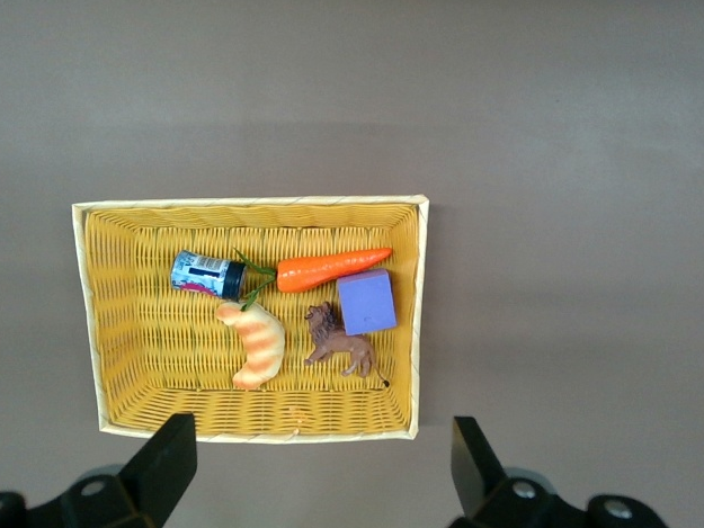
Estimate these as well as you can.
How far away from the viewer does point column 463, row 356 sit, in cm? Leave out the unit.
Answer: 57.1
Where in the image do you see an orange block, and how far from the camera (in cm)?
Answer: No orange block in view.
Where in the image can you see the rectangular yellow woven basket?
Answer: column 130, row 333
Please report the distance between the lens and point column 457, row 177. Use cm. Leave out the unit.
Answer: 53.2
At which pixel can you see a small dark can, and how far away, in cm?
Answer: column 205, row 274, 50.4 cm
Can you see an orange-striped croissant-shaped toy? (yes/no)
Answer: Yes.
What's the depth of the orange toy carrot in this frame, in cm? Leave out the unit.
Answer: 52.2
